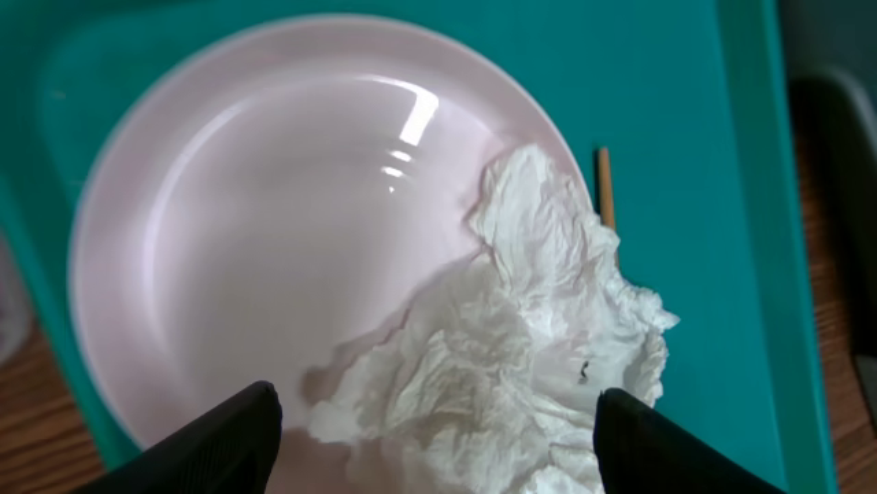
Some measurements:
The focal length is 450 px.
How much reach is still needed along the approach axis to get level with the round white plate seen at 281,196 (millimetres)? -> About 90 mm.
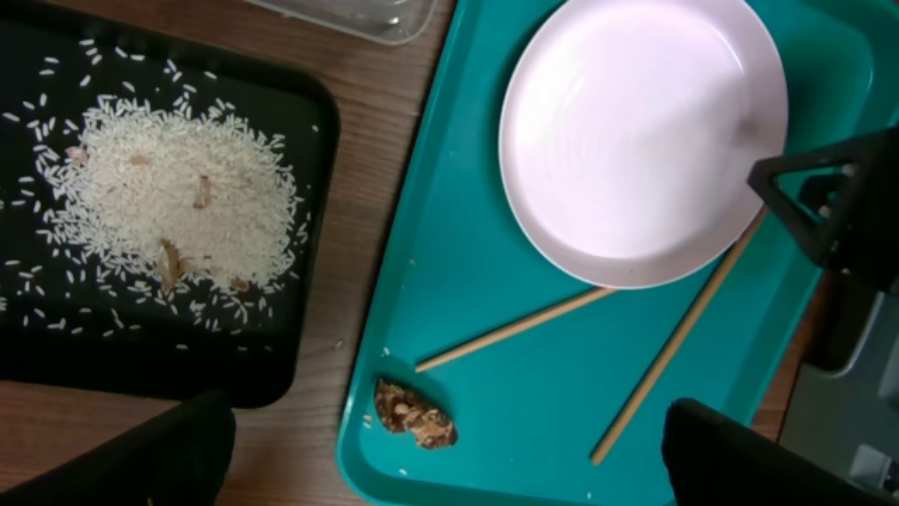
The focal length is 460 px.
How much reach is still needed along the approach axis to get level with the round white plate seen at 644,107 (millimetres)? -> About 227 mm.
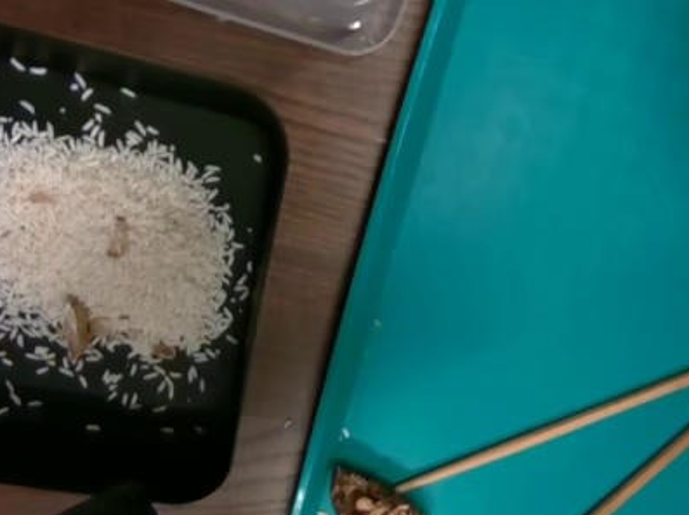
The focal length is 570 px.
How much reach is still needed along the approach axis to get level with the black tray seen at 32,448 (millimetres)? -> About 147 mm.
